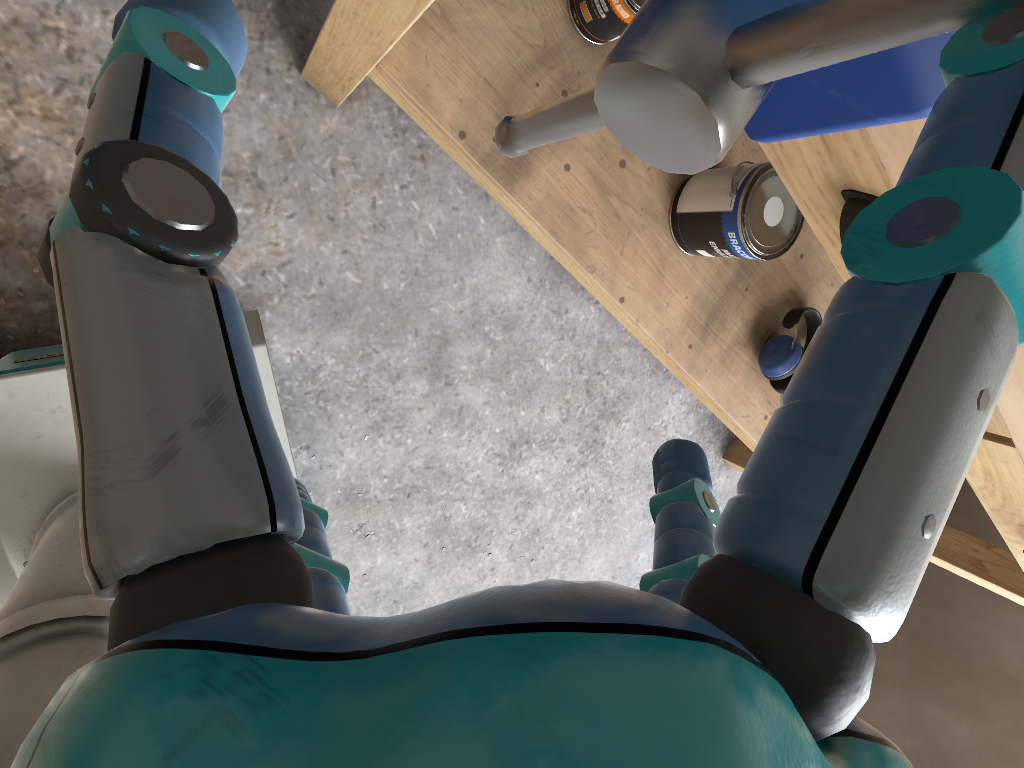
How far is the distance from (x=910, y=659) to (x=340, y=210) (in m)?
2.264

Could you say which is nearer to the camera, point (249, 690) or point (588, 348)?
point (249, 690)

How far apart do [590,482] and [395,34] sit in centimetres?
104.7

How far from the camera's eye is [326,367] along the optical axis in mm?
997

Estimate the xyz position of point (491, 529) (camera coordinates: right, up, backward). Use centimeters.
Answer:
(-4.7, -33.6, -125.5)

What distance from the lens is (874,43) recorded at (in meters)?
0.074

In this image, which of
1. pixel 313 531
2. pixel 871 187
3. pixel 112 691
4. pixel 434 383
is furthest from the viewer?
pixel 434 383

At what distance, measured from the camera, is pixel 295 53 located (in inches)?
33.71

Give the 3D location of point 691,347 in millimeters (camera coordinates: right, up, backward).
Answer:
(350, 71, -1060)

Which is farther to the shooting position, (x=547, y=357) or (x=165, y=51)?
(x=547, y=357)

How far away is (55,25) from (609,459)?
1261mm

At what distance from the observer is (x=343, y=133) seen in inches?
36.01

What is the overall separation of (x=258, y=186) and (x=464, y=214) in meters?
0.359

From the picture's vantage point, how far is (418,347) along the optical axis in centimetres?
106.7

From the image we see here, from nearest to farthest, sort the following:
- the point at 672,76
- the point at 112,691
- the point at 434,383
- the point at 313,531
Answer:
the point at 112,691, the point at 672,76, the point at 313,531, the point at 434,383

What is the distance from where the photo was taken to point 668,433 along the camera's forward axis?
143.7 centimetres

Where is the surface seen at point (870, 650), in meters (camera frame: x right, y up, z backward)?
(0.029, -0.022, -0.044)

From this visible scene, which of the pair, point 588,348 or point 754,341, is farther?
point 588,348

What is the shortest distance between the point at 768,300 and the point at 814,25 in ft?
3.812

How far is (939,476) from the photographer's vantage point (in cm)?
4.6

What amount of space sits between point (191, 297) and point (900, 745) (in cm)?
244.3

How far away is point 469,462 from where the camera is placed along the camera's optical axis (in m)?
1.184

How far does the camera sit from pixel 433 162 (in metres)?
0.993
